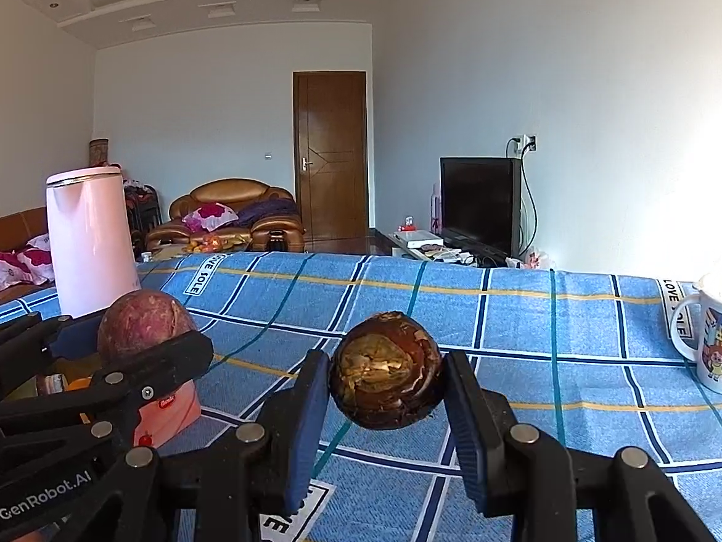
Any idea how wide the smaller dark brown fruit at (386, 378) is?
3.6 cm
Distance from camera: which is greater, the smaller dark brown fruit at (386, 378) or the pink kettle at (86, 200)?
The pink kettle
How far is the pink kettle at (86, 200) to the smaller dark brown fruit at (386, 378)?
47.3 cm
